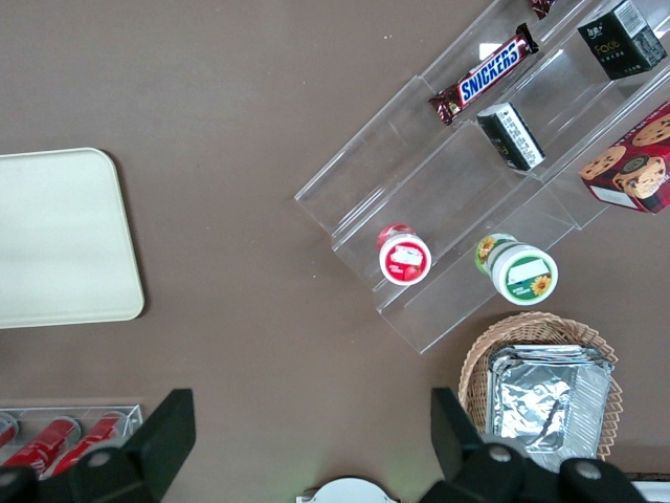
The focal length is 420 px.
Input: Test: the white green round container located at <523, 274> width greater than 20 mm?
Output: yes
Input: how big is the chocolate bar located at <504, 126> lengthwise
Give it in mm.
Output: ~76 mm
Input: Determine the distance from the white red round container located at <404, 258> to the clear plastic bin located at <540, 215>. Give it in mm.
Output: ~267 mm
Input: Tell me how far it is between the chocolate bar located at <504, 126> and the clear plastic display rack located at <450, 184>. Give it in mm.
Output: ~161 mm
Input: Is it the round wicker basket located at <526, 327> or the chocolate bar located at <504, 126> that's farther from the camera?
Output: the round wicker basket
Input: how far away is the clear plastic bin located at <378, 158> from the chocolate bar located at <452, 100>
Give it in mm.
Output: ~126 mm
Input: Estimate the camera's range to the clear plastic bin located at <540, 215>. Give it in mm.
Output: ~554 mm
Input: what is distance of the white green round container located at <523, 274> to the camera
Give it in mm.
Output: ~369 mm
